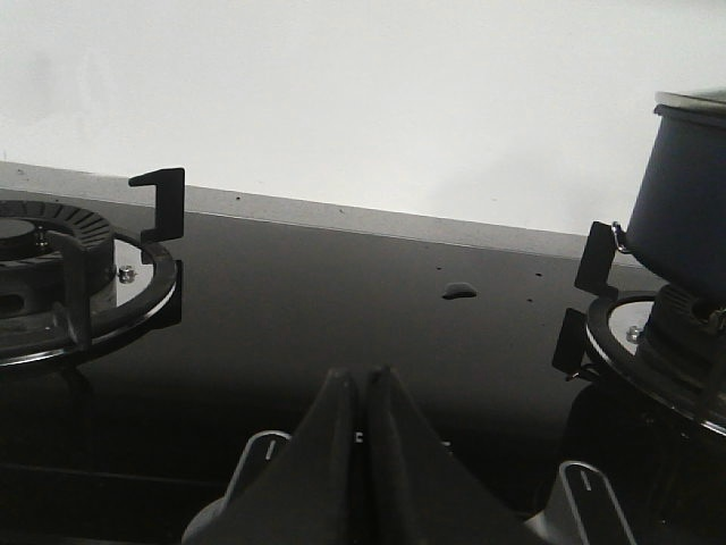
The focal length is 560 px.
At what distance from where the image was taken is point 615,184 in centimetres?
57.4

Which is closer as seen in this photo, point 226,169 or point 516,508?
point 516,508

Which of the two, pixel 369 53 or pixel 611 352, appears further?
pixel 369 53

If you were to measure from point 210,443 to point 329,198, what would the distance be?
1.214 ft

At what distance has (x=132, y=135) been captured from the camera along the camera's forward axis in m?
0.552

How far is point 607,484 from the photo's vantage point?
18.9cm

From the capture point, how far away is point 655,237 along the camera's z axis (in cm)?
30.4

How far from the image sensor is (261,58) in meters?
0.524

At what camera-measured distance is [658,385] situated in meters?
0.308

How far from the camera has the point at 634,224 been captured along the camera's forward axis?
1.069 ft

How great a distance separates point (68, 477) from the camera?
210mm

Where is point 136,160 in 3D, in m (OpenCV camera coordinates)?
(-0.227, -0.089, 0.562)

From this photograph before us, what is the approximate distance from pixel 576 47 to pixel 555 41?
21 millimetres

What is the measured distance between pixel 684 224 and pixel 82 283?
301mm

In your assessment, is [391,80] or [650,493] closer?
[650,493]

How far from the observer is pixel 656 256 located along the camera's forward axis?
0.305 meters

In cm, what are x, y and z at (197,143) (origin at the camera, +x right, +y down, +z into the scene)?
(-16.4, -10.5, 55.5)

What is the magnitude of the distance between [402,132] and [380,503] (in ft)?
1.652

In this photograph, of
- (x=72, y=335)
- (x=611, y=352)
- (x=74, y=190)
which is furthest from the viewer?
(x=74, y=190)

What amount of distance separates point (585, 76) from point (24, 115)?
53.9 cm

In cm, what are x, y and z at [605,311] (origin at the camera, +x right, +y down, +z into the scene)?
(16.4, 4.2, 38.2)

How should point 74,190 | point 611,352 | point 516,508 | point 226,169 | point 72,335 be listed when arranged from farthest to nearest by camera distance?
point 226,169 > point 74,190 > point 611,352 > point 72,335 > point 516,508

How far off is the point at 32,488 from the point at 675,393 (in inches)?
11.95
